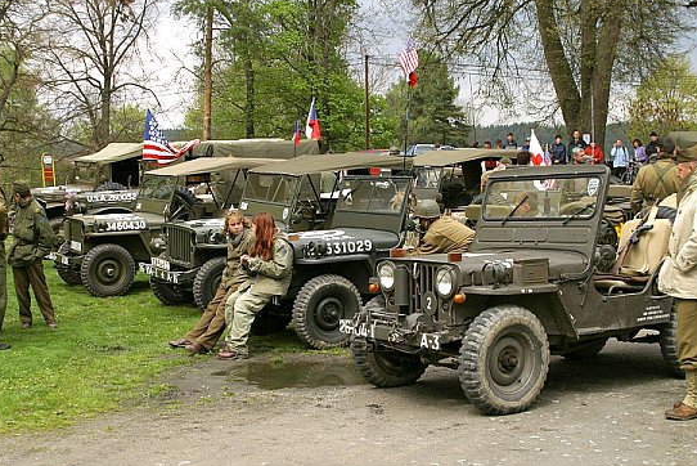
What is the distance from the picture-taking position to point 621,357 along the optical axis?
953cm

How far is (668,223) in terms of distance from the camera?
856cm

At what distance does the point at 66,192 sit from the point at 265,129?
16454mm

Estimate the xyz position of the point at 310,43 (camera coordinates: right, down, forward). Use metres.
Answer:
(-1.35, -6.73, 34.86)

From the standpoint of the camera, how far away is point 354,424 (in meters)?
7.05

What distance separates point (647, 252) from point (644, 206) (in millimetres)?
2344

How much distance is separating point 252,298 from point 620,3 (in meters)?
15.9

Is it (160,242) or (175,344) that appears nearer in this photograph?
(175,344)

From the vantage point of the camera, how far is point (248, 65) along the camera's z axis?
113 feet

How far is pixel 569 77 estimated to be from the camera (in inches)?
992

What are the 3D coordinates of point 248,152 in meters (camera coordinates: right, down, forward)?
(-1.85, -1.49, 18.17)

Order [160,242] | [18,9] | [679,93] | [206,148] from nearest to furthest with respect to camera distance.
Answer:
[160,242] < [206,148] < [18,9] < [679,93]

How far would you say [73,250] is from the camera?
1457cm

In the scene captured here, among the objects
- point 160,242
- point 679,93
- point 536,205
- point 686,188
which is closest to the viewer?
point 686,188

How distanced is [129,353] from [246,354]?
4.08 feet

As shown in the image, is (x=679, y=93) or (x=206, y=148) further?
(x=679, y=93)

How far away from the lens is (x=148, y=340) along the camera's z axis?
422 inches

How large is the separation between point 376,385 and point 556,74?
18.6 metres

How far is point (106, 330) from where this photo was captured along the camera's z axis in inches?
445

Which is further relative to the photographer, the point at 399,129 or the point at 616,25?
the point at 399,129

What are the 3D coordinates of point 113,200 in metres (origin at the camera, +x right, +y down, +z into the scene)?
(-4.13, -0.58, 17.20)

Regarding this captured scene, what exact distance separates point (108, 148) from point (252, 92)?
36.4 ft

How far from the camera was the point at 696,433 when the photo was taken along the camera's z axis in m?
6.66
